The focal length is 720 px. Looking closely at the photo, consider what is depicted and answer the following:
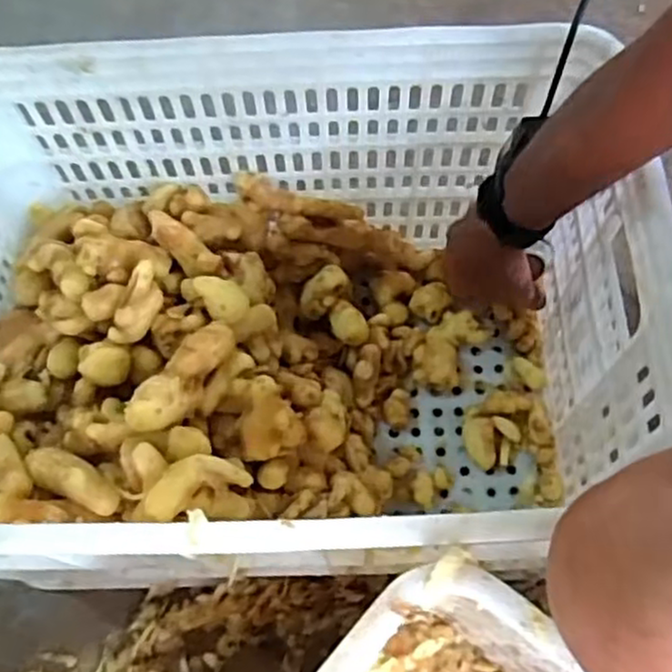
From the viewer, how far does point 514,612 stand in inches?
13.86

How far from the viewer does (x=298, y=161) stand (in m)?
0.636

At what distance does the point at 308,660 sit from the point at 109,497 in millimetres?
236

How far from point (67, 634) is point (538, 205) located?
1.742 feet

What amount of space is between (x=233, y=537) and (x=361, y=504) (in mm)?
226

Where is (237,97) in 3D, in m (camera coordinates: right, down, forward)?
(-0.077, -0.187, 0.561)

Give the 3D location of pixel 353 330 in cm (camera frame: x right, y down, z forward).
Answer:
(1.6, -0.5, 66.1)

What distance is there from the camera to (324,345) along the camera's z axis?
0.688 meters

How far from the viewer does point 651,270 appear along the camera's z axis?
1.468 feet

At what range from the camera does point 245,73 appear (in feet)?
1.745

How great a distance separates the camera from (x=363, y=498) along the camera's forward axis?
0.587 meters

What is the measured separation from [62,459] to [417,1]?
2.398 feet

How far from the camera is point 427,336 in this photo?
69.3 centimetres

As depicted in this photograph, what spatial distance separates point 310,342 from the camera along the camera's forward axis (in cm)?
67.1

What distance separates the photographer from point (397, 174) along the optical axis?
65.2cm

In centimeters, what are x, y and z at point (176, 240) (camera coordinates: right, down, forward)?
(-13.5, -8.1, 60.6)
